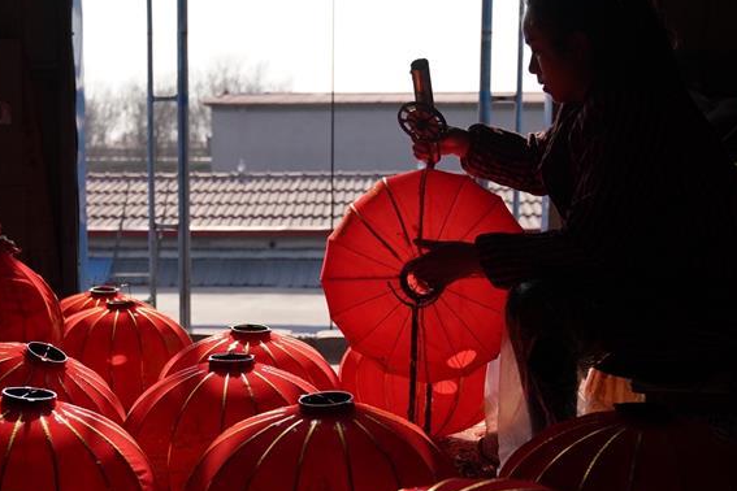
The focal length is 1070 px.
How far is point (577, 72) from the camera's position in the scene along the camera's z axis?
273 centimetres

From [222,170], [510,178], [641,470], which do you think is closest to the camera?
[641,470]

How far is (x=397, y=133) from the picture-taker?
854 inches

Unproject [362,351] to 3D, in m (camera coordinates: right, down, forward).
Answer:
(-0.02, 0.33, 3.31)

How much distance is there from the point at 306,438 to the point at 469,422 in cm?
151

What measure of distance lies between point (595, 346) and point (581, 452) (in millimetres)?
504

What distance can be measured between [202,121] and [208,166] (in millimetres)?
1431

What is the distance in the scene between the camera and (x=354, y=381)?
11.8 feet

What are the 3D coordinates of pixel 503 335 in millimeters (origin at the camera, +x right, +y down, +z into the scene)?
(377, 253, 2999)

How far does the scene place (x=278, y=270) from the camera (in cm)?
1383

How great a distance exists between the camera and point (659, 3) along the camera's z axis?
5.37 meters

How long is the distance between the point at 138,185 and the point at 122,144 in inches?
198

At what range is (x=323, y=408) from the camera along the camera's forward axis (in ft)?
7.75

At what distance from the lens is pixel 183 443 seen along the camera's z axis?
8.84ft

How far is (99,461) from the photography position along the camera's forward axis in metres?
2.32

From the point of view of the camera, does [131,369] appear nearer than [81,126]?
Yes

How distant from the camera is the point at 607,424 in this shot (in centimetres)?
229

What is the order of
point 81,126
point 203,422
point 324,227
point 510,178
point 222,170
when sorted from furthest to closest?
point 222,170, point 324,227, point 81,126, point 510,178, point 203,422

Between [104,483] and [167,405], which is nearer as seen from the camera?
[104,483]

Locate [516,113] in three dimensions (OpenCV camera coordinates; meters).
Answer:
(0.81, -0.72, 5.96)

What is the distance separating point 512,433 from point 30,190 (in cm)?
366

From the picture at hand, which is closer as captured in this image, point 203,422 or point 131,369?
point 203,422

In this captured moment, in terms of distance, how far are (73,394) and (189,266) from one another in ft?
11.2
